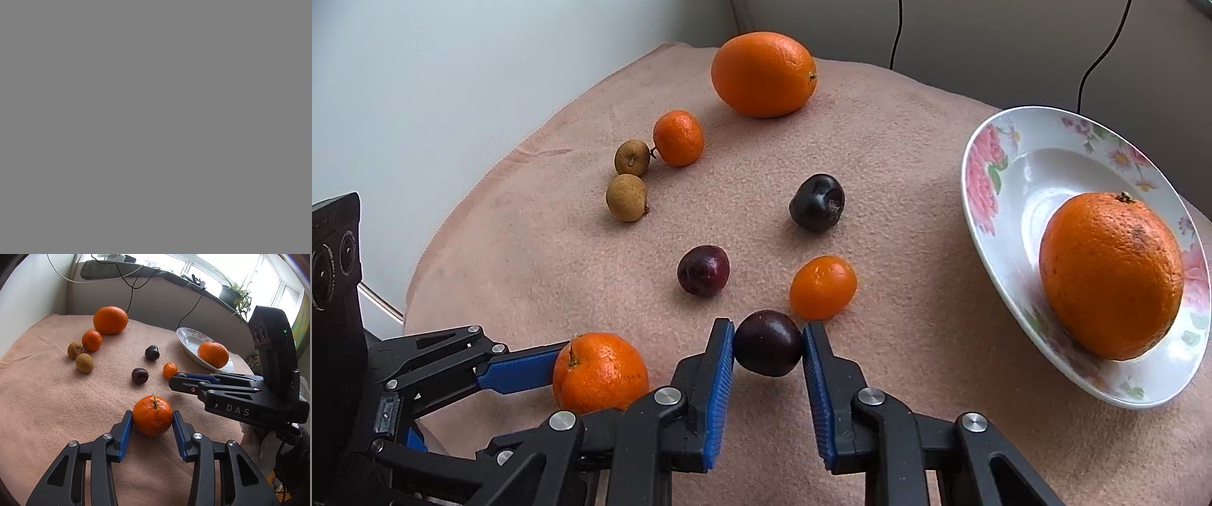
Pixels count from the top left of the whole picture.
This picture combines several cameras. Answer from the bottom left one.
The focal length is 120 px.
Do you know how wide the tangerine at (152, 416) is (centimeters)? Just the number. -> 3.8
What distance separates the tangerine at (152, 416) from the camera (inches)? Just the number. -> 4.0
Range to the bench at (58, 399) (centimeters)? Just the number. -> 11.0
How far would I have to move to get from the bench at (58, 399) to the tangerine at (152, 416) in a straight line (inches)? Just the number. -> 4.5
